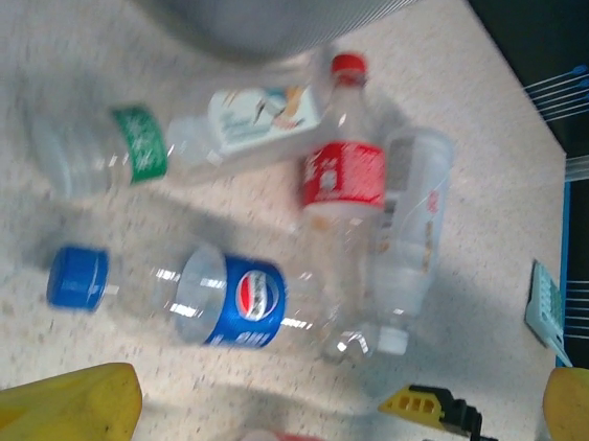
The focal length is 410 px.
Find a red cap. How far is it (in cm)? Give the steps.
Position in the image: (349, 61)
Edge pixels: (332, 63), (365, 63)
Size in the image = 365 − 332 = 33 px
Real size ≈ 2.7 cm
Depth = focal length × real size ÷ size in the image = 410 × 2.7 ÷ 33 = 33.5 cm
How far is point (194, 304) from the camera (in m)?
0.206
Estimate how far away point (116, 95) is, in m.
0.236
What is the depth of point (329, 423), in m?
0.337
